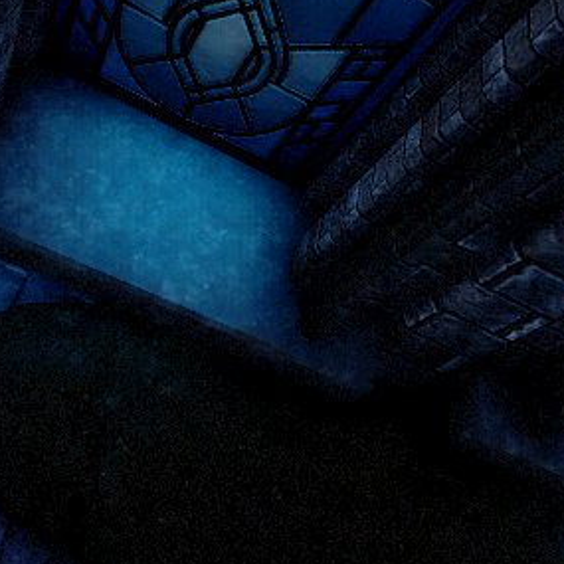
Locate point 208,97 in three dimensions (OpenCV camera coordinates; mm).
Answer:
(-316, -799, 2634)

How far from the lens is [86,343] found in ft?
9.33

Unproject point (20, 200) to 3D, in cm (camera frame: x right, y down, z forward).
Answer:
(-101, -33, 242)

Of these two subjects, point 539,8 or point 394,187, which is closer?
point 539,8

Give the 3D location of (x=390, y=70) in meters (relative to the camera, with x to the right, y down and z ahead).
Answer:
(0.42, -0.82, 2.36)

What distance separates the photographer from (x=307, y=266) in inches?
107

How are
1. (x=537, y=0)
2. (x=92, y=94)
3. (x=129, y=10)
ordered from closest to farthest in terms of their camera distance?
(x=537, y=0) < (x=129, y=10) < (x=92, y=94)

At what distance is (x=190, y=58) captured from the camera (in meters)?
2.48

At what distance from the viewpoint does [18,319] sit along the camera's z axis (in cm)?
284

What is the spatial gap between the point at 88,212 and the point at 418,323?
1525 millimetres

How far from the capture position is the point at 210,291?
266cm

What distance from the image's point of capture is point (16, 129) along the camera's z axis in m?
2.50

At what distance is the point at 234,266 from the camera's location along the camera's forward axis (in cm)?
274

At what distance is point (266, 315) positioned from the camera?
2736 millimetres

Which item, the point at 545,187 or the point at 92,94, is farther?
the point at 92,94

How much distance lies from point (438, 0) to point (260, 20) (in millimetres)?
648

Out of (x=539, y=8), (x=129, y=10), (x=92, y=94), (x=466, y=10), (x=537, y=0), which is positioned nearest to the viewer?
(x=539, y=8)

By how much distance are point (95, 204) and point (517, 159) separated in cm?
162

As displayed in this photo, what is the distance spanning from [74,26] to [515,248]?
1.95 m

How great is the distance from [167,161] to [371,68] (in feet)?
3.21

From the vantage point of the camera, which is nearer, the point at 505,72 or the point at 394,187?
the point at 505,72

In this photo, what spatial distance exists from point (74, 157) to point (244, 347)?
1067mm

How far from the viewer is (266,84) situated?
2517 millimetres
